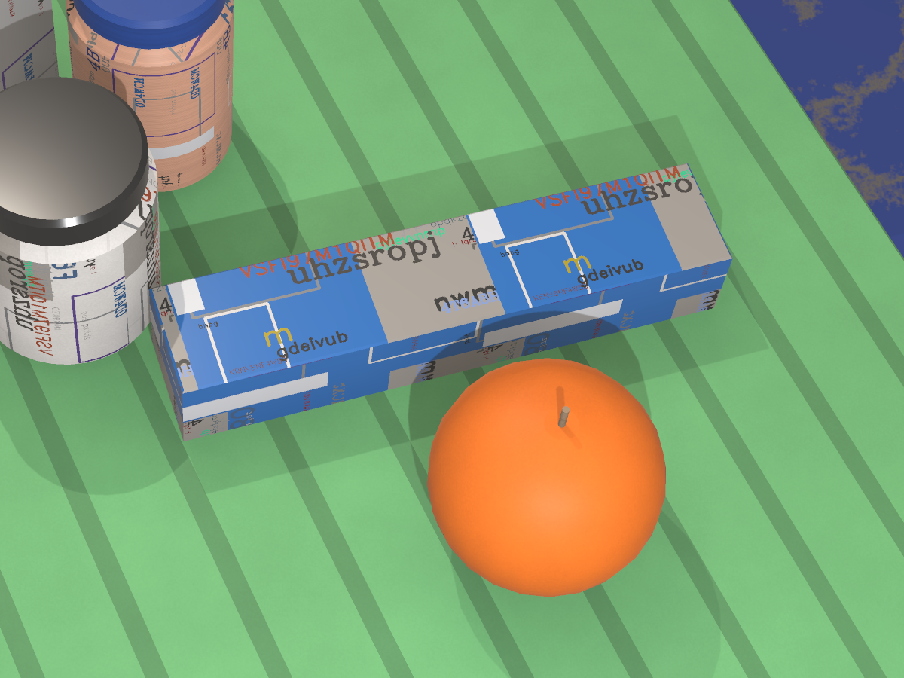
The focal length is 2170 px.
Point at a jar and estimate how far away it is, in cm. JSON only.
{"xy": [74, 221], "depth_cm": 72.3}
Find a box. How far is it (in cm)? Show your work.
Pixel: (435, 300)
Opposite edges: (159, 366), (717, 227)
Span in pixels = sqrt((717 - 159)^2 + (366 - 227)^2) = 575 px
Actual span ≈ 21.4 cm
Distance = focal length * actual span / span in pixels = 2170 * 21.4 / 575 = 80.8 cm
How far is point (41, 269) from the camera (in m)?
0.74
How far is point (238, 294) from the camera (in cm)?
78.0
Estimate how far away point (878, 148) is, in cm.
183.8
